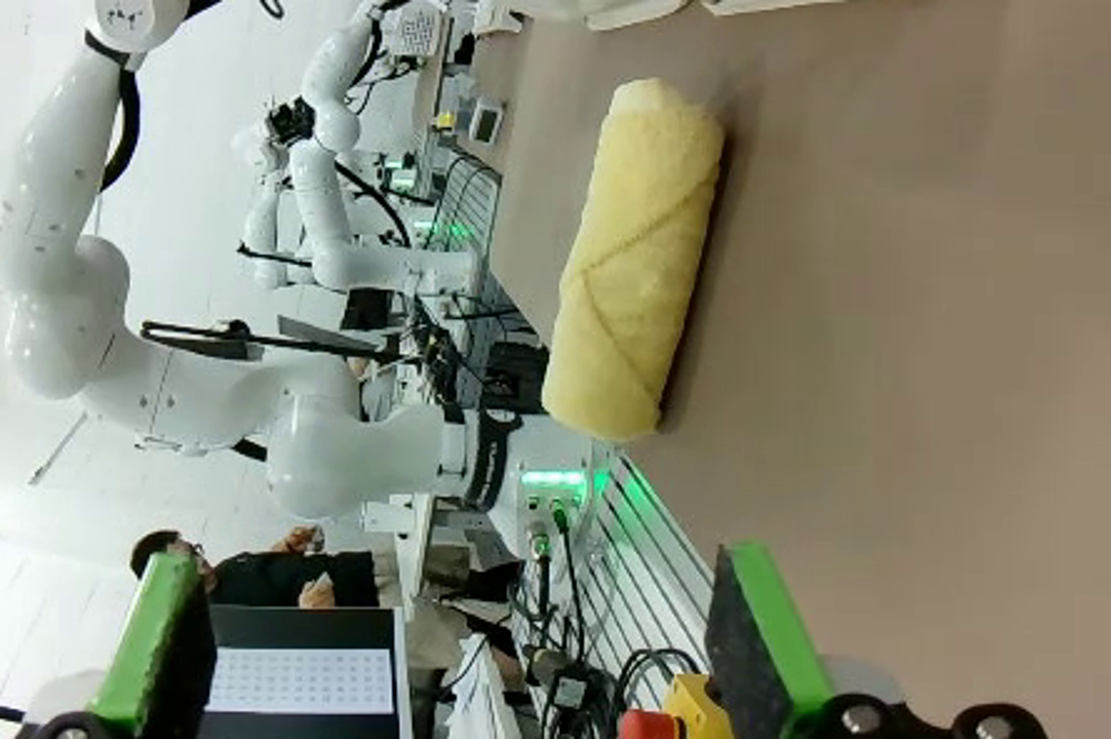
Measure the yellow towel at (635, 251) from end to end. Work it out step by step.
Physical span ~ 22.7 cm
Edge pixels: (590, 434), (676, 90)
Apparent span = sqrt((676 - 590)**2 + (434 - 90)**2) = 355 px
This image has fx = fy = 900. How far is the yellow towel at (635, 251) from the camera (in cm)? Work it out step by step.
Depth = focal length * physical span / apparent span = 900 * 22.7 / 355 = 57.5 cm
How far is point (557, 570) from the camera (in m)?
1.136
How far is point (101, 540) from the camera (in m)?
3.870
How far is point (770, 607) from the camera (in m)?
0.110
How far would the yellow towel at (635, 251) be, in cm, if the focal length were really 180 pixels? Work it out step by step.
Depth = focal length * physical span / apparent span = 180 * 22.7 / 355 = 11.5 cm
